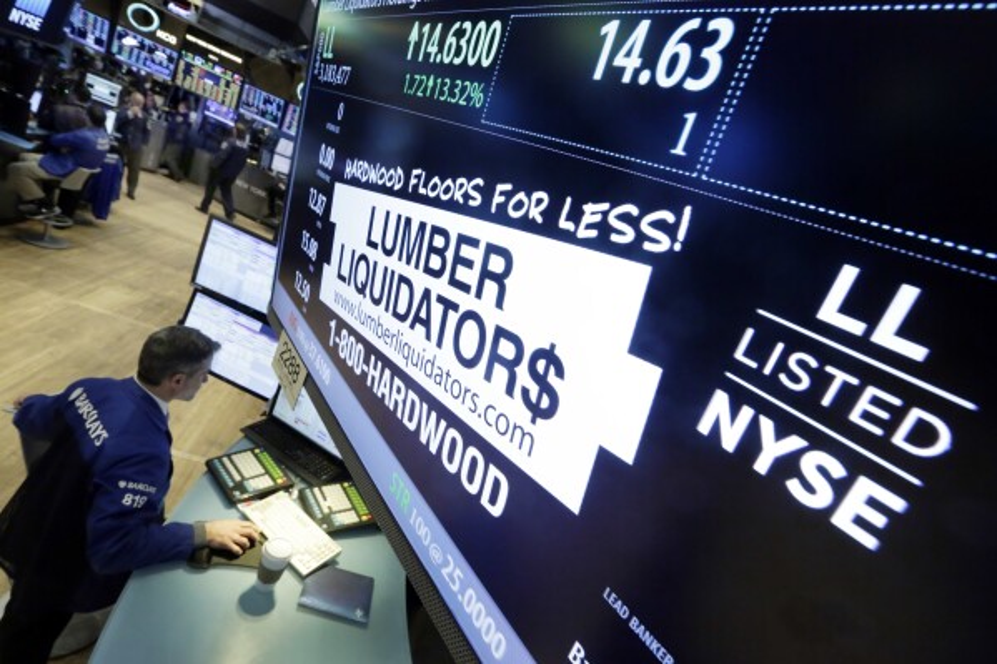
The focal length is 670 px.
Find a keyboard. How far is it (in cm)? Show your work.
Location: (292, 530)
Edges: (253, 501), (330, 559)
Size in the image = √((330 − 253)² + (559 − 501)²) = 96 px
Real size ≈ 27.7 cm
Distance from the camera = focal length × real size / size in the image = 670 × 27.7 / 96 = 193.3 cm
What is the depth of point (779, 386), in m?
0.79
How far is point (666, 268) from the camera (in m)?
0.88
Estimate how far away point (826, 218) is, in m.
0.77
